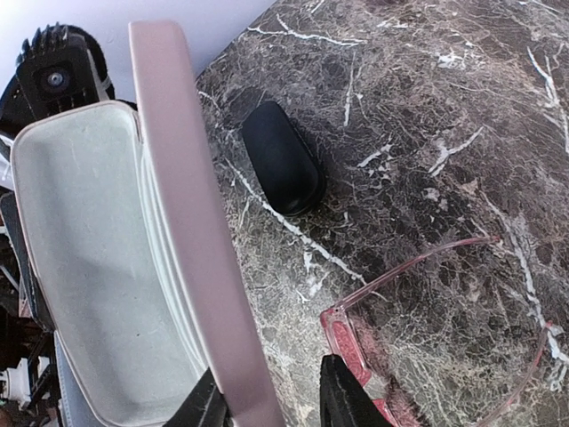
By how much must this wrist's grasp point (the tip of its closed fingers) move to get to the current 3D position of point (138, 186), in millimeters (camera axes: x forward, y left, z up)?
(16, 54, 63)

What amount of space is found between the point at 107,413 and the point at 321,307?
197mm

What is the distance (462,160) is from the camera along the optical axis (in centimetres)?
23.2

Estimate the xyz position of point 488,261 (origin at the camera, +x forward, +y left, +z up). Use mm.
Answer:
(196, -165, -37)

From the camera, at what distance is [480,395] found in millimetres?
164

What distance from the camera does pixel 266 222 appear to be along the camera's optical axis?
13.19 inches

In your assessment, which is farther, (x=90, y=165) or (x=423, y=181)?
(x=423, y=181)

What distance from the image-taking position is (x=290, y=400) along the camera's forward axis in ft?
0.82

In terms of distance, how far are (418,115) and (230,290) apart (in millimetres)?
276

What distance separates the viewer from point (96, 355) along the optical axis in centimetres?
11.7

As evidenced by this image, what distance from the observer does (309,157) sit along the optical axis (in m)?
0.29

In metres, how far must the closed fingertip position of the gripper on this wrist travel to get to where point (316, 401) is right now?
0.19

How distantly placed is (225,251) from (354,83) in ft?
1.05

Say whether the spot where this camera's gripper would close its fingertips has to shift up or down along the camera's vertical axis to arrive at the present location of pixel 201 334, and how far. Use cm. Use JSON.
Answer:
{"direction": "up", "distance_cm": 2.3}

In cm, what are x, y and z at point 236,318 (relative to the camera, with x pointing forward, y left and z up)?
(7.1, 1.0, -2.5)

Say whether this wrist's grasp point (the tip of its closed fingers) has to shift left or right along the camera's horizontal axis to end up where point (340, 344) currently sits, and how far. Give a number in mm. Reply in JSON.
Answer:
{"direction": "right", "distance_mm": 54}

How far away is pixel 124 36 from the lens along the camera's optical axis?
47.0 cm

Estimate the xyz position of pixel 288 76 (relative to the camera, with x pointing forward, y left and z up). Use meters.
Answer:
(0.398, -0.017, 0.192)

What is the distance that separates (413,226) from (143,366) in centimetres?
22.4

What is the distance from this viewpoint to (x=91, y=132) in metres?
0.10

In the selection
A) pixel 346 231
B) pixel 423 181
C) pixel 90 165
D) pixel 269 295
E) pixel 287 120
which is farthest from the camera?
pixel 287 120

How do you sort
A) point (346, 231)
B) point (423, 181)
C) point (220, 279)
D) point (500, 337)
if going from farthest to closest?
1. point (346, 231)
2. point (423, 181)
3. point (500, 337)
4. point (220, 279)

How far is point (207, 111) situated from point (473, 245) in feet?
1.44

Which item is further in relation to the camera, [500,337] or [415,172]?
[415,172]

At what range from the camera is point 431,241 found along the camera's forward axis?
22.9 centimetres

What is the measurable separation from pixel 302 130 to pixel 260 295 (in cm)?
19.4

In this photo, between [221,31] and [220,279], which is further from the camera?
[221,31]
